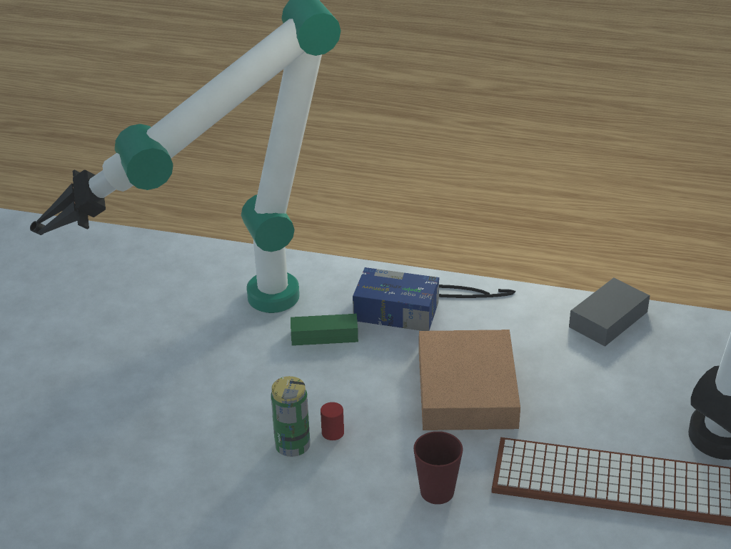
The box at <609, 312> is how far from the camera?
2.54 m

Checking: how far is the cup at <437, 465> from my camera right now?
2.13 m

Using depth, how far is the cup at <437, 465> from the box at <609, 312>?
0.60 m

Please give distance of the spot at pixel <694, 500> from the jar at <290, 416>.
0.71 m

The spot at pixel <473, 289> vs the jar at <290, 416>: how much deeper into the scene is the first?
0.44 m

How far away does the spot at pixel <694, 500> sit from the point where this was shot?
2.18 m

